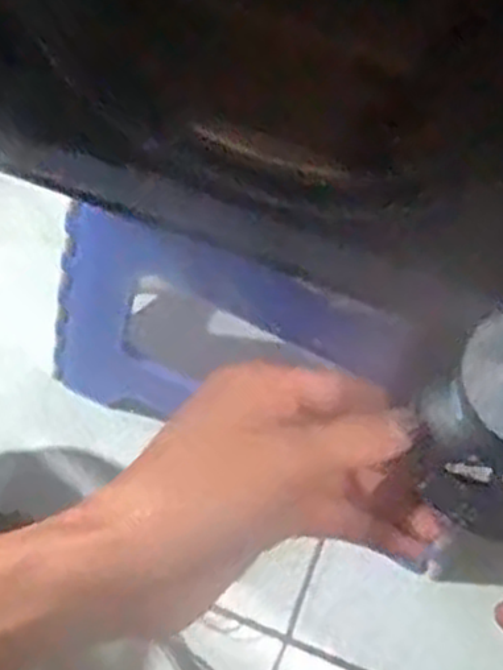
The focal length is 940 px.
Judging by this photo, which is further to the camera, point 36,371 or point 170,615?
point 36,371

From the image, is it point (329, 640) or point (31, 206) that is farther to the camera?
point (31, 206)

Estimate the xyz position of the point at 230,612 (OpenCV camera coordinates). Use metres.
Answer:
(-0.014, 0.185, 0.653)

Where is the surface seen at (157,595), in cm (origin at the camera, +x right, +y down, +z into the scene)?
(-3.2, 8.7, 32.9)

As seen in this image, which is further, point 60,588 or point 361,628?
point 361,628

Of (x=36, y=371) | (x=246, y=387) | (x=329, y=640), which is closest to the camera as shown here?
(x=246, y=387)

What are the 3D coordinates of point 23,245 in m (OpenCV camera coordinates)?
(-0.190, -0.075, 0.779)

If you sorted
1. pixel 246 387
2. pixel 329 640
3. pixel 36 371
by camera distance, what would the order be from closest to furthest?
pixel 246 387 → pixel 329 640 → pixel 36 371

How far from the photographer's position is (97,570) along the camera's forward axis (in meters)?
0.32

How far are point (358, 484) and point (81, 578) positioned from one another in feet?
0.38

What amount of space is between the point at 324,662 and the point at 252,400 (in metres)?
0.37

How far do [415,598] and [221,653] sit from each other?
13.7cm

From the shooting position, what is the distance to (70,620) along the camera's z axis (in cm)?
32.2

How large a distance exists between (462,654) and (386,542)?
326mm

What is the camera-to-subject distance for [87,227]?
54.9 cm

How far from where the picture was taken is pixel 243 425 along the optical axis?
32.7 cm

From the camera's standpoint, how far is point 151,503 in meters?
0.32

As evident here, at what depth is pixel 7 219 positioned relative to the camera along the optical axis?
2.598 ft

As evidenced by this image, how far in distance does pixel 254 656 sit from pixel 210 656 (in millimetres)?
29

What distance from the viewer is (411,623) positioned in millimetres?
664

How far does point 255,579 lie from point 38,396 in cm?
21.0

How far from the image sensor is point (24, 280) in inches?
30.04

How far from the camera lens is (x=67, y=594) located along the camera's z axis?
317 millimetres
